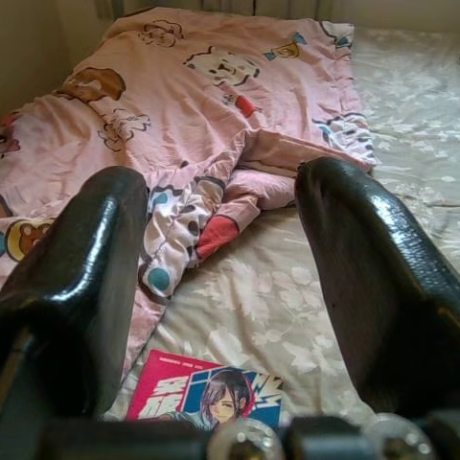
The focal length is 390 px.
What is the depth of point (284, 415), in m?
0.391
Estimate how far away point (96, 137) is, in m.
0.700
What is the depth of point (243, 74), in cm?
93.3
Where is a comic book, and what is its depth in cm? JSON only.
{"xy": [201, 393], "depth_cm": 39.4}
